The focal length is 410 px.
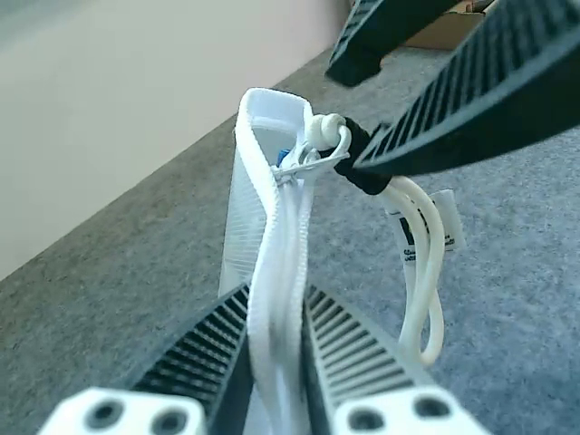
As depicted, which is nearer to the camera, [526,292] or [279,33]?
[526,292]

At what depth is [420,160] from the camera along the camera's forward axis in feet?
0.32

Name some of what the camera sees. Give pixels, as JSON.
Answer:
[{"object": "little tag", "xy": [447, 222]}, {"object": "white cord", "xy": [420, 272]}]

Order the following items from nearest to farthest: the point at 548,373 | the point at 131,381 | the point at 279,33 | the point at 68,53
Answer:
the point at 131,381
the point at 548,373
the point at 68,53
the point at 279,33

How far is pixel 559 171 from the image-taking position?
35.1 cm

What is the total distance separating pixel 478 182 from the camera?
0.37 meters

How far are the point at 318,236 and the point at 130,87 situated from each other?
330 mm

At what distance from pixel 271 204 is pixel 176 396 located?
0.199ft

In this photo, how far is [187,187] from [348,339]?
455 millimetres

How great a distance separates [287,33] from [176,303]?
1.548ft

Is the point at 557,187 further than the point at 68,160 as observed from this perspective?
No

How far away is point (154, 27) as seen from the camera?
51.7 centimetres

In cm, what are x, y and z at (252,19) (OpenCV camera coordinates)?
(-4.9, -28.9, 60.3)

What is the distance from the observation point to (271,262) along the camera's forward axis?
11.7 cm

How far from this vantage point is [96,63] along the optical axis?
48.9cm

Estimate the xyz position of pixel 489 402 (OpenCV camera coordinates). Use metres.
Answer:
(0.121, 0.111, 0.243)

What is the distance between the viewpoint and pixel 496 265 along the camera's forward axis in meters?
0.30

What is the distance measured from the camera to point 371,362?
89 mm
